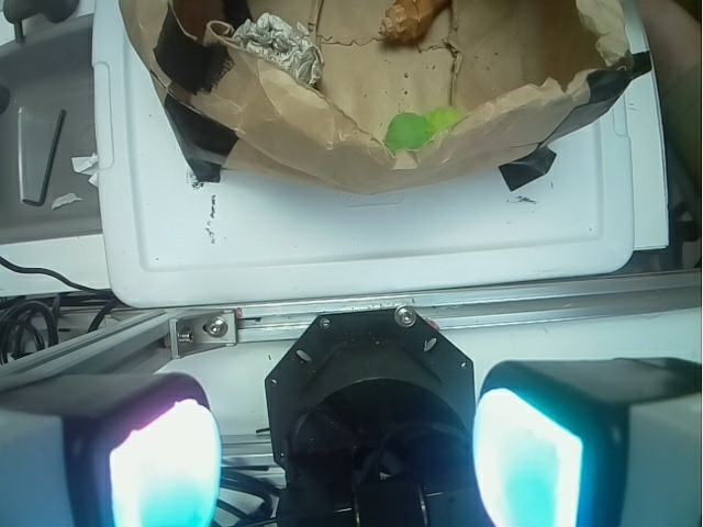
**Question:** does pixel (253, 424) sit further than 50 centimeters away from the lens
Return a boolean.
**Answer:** False

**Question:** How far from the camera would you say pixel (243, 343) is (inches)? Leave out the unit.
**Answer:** 10.6

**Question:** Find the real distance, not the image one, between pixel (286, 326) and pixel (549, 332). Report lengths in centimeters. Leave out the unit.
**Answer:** 20.0

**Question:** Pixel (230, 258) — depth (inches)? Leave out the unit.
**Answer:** 10.7

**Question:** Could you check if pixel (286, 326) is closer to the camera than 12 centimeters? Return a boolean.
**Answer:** False

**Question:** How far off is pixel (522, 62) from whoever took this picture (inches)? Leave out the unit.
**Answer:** 10.8

